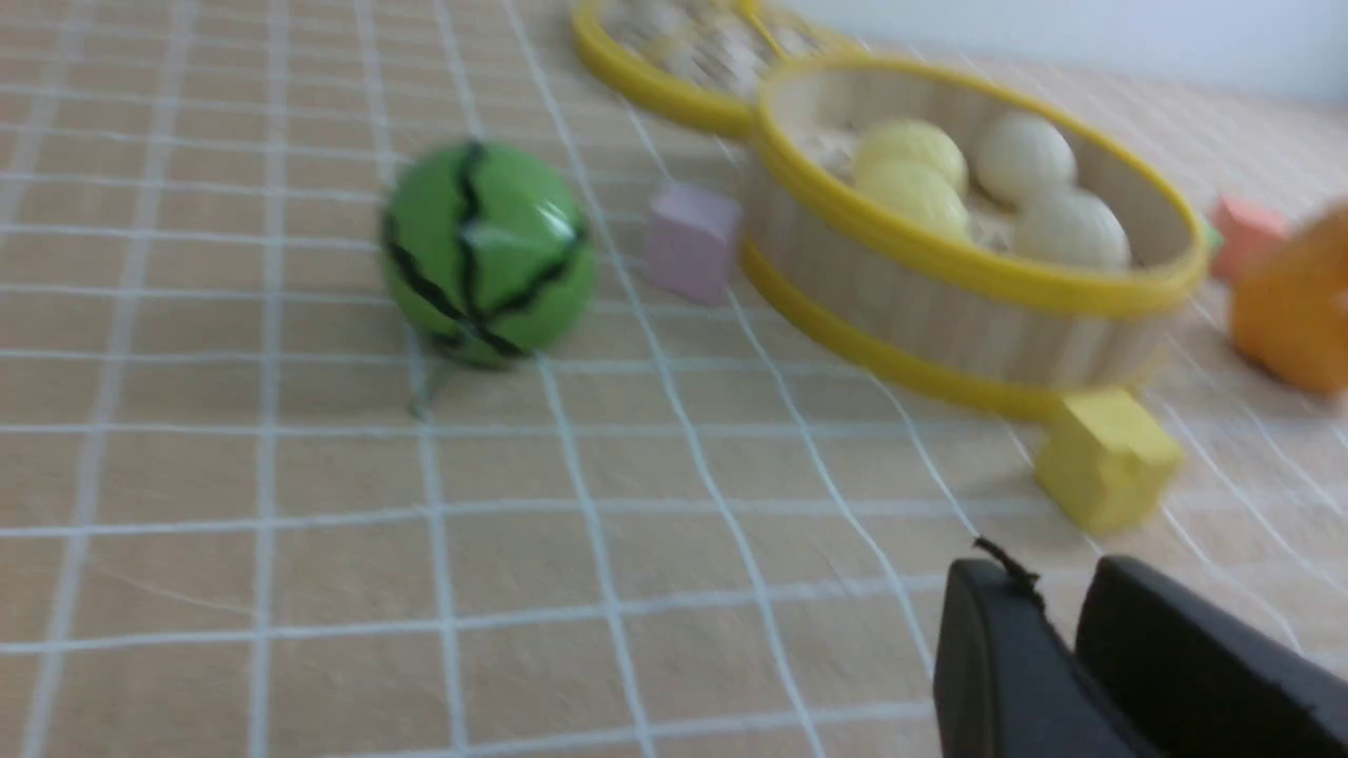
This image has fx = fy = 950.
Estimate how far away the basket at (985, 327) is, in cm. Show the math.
Actual span ~ 18.7 cm
Edge pixels: (753, 153), (1166, 326)
Span in the image = sqrt((1166 - 753)**2 + (326 - 153)**2) = 448 px
Distance from the camera = focal length * actual span / span in the image = 950 * 18.7 / 448 = 39.7 cm
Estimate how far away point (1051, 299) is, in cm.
36.7
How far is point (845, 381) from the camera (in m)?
0.390
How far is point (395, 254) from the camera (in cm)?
30.9
